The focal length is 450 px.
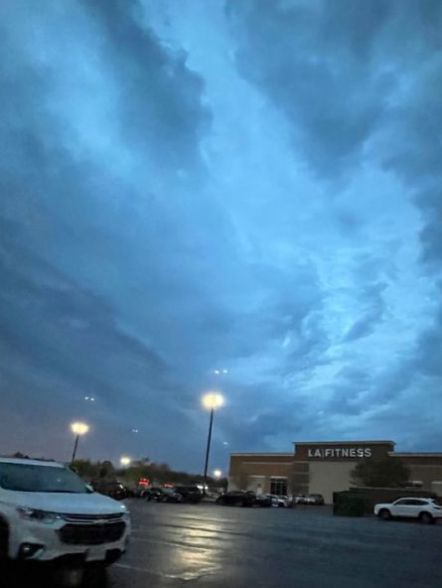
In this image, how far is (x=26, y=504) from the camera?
5.45m

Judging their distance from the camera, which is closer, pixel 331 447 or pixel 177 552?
pixel 177 552

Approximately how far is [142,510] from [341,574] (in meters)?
19.6

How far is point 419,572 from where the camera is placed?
7400 millimetres

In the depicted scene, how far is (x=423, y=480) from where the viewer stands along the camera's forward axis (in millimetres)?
60333

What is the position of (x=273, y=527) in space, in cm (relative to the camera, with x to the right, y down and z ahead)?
(200, 904, 1601)

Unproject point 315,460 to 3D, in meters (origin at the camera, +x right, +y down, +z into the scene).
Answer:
(15.95, 28.42, 71.72)

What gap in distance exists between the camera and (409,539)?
45.2 feet

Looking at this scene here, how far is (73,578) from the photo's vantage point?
608cm

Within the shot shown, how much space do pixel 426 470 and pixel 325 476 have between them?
53.4ft

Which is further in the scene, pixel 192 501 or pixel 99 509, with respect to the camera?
pixel 192 501

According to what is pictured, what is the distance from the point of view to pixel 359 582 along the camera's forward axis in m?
6.40

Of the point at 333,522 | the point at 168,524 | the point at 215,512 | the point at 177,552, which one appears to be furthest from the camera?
the point at 215,512

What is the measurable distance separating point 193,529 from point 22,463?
8268mm

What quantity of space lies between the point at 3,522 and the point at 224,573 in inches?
135

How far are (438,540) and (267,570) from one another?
10.2 meters

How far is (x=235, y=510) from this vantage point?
30.9m

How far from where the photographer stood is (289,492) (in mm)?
72111

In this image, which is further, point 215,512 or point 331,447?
point 331,447

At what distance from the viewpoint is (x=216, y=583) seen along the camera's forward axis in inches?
236

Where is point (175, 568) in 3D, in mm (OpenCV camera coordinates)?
(-773, 4592, 6968)

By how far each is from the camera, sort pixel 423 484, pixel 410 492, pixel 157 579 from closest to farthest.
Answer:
pixel 157 579 → pixel 410 492 → pixel 423 484

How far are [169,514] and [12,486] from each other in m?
17.7
